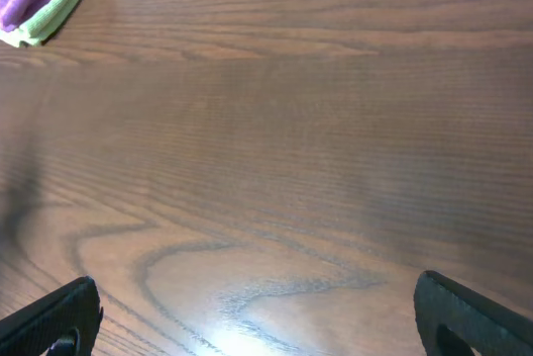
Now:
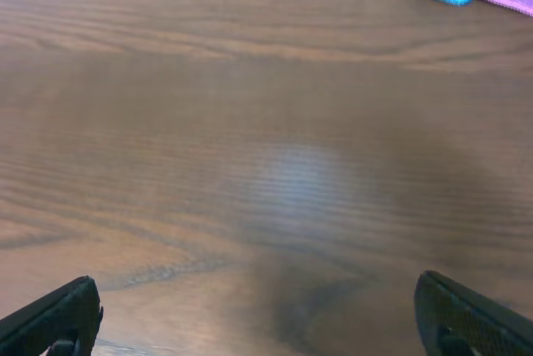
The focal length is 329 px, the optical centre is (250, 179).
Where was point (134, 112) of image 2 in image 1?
[277, 123]
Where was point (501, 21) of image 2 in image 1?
out of view
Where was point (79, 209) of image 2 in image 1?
[240, 221]
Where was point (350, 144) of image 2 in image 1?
[523, 156]
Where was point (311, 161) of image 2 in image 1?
[471, 177]
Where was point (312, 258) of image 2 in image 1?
[473, 286]
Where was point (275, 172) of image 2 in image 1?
[428, 189]
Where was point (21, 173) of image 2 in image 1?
[189, 185]
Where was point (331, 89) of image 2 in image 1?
[498, 85]
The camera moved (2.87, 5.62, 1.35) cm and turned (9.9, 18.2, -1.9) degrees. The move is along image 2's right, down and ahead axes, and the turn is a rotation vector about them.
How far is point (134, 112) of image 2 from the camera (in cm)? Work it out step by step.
Same point in image 1: (277, 123)
Lens distortion: small
With the camera's turn undone = (277, 123) rotated by (-9.9, -18.2, 1.9) degrees = (172, 179)
Disparity in y = 179 − 112 = 67 px
Pixels from centre = 179 − 179 = 0 px
Depth = (focal length × move down − pixels from centre × move ahead) / disparity = (329 × 5.62 − 0 × 1.35) / 67 = (1848.98 − 0) / 67 = 1848.98 / 67 = 27.6 cm
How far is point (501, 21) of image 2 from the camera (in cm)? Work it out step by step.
Same point in image 1: out of view, so can't triangulate
Depth ≈ 29.1 cm
